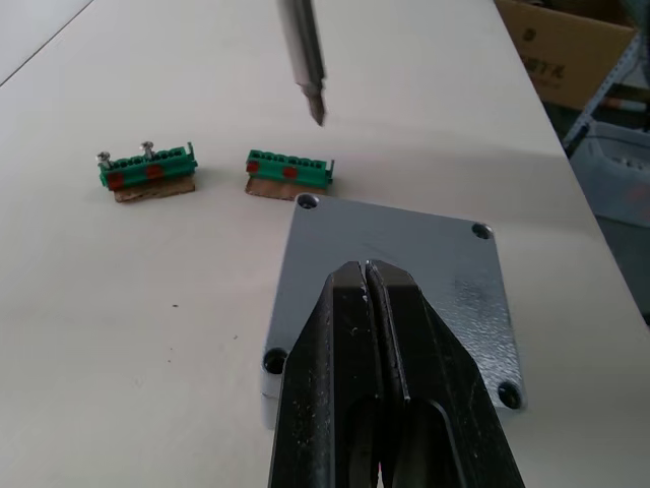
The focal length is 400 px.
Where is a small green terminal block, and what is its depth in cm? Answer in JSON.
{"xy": [295, 170], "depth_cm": 22.6}
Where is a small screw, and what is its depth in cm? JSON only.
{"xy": [147, 144], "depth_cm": 20.9}
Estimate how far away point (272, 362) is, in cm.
11.2
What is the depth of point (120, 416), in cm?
15.1
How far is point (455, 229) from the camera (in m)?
0.154
